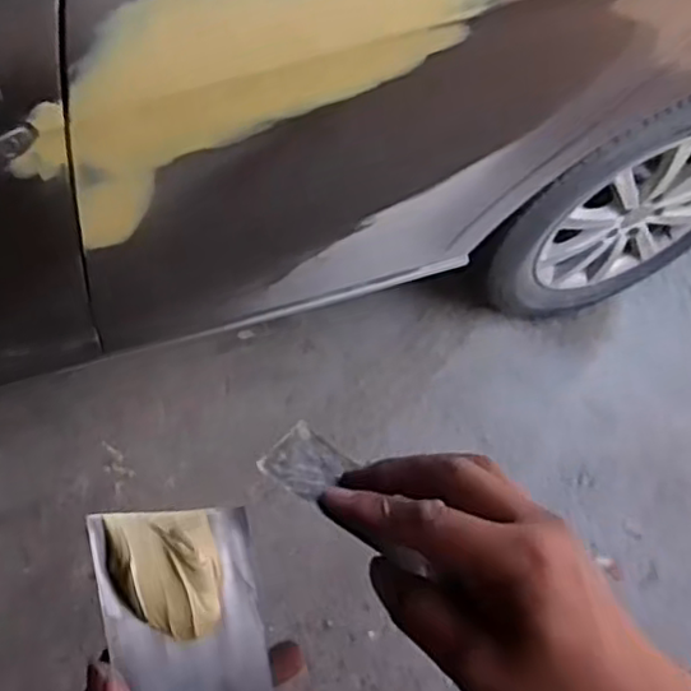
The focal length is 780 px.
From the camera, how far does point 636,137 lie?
147.2 cm

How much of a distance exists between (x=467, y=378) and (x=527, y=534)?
4.948 ft

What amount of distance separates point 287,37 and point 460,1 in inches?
7.79

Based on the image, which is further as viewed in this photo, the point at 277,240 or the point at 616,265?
the point at 616,265

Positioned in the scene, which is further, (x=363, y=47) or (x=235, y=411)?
(x=235, y=411)

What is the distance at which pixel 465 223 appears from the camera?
1.421 m

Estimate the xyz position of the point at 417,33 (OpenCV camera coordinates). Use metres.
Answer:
(0.069, -0.344, 0.952)

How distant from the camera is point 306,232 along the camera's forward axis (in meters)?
1.292

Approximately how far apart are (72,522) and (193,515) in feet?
3.990

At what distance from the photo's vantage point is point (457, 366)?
5.930 feet

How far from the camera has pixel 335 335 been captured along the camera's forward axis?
175.7 centimetres

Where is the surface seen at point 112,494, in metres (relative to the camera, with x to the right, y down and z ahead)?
(-0.461, 0.293, 1.459)

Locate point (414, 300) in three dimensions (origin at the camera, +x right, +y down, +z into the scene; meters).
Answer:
(0.142, -0.095, 1.880)

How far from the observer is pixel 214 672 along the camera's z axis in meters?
0.320

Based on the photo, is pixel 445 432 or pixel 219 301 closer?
pixel 219 301

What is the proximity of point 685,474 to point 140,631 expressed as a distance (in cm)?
162.8

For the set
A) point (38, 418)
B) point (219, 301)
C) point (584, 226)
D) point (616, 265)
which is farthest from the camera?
point (616, 265)

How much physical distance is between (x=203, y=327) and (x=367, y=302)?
560 mm

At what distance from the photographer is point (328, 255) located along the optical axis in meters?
1.359

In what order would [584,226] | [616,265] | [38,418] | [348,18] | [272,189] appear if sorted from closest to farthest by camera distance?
[348,18] < [272,189] < [38,418] < [584,226] < [616,265]

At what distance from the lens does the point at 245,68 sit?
2.994ft

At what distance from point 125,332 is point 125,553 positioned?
3.297 feet

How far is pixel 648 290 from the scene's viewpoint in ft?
6.538
